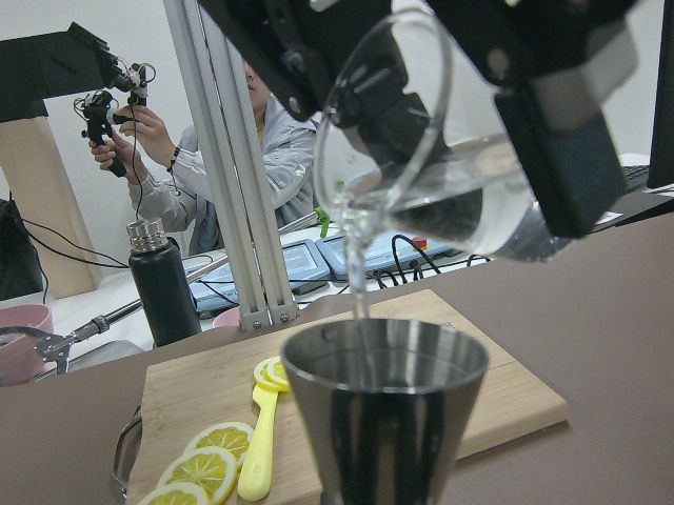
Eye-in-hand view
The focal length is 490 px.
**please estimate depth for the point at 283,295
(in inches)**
22.8 inches

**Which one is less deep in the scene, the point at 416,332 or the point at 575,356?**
the point at 416,332

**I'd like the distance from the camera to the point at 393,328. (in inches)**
6.1 inches

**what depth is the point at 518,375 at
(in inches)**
16.0 inches

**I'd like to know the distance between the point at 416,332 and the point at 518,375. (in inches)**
11.5 inches

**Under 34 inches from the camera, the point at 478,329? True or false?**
true

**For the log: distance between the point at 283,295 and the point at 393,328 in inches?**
17.0 inches

